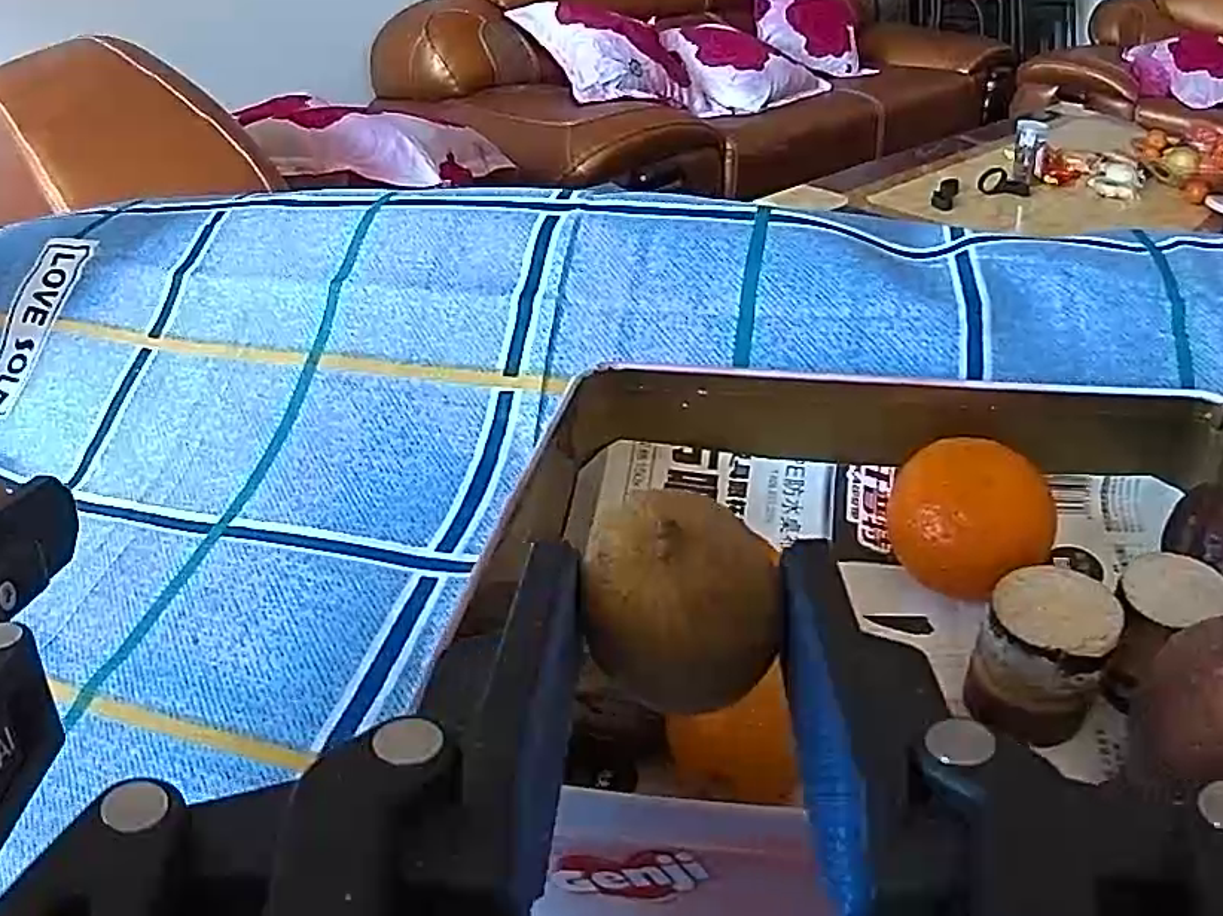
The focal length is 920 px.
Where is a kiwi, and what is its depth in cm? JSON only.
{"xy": [680, 604], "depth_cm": 10.5}
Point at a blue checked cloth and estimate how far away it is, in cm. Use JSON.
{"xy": [292, 409], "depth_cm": 30.9}
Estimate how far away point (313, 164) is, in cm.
136.4
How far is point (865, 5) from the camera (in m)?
3.444
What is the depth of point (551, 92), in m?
2.228
